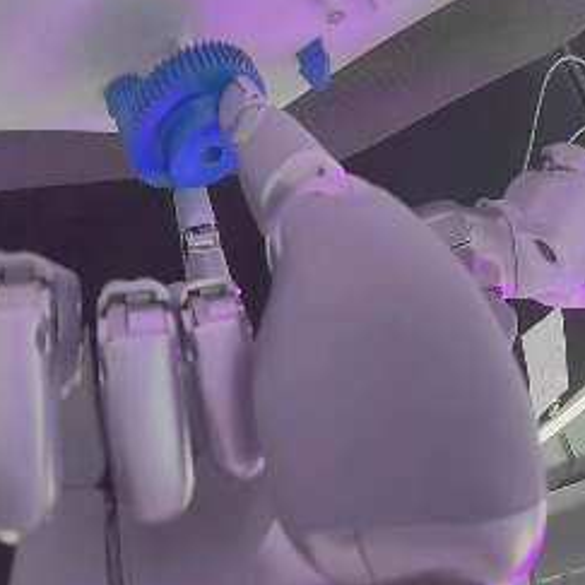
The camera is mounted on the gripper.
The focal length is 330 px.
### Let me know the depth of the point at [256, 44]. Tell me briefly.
From the lens, the point at [256, 44] is about 165 mm away.

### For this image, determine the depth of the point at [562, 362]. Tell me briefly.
Seen from the camera, the point at [562, 362] lies at a depth of 993 mm.

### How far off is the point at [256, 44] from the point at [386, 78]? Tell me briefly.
distance from the point at [386, 78] to the point at [256, 44] is roughly 196 mm

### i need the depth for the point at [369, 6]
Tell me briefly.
Relative to the camera, the point at [369, 6] sits at a depth of 166 mm.

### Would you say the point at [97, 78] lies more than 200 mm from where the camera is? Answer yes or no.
No.

